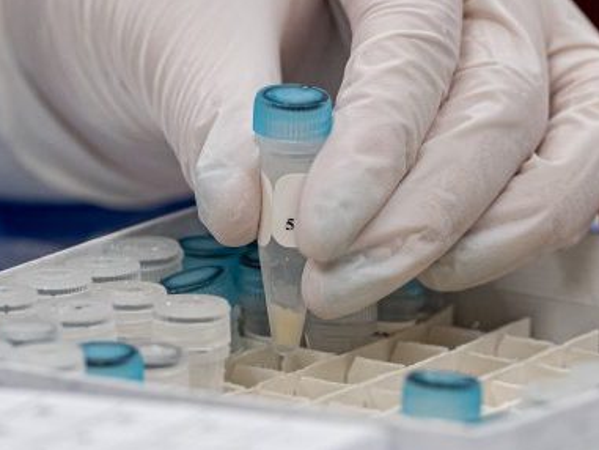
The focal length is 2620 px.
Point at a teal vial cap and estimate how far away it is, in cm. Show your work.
Location: (442, 395)
Edges: (403, 390), (480, 402)
Apparent size = √((480 - 403)² + (402 - 390)²) = 78 px
Physical size ≈ 1.1 cm
Distance from the camera = focal length × physical size / apparent size = 2620 × 1.1 / 78 = 36.9 cm
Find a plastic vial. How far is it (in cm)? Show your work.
Location: (282, 192)
Edges: (282, 353), (291, 85)
Apparent size = √((291 - 282)² + (353 - 85)²) = 268 px
Physical size ≈ 4.5 cm
Distance from the camera = focal length × physical size / apparent size = 2620 × 4.5 / 268 = 44.0 cm
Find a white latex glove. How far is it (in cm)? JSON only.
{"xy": [288, 0], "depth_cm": 51.4}
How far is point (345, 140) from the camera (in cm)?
44.4
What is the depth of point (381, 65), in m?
0.464
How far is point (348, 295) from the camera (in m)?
0.441
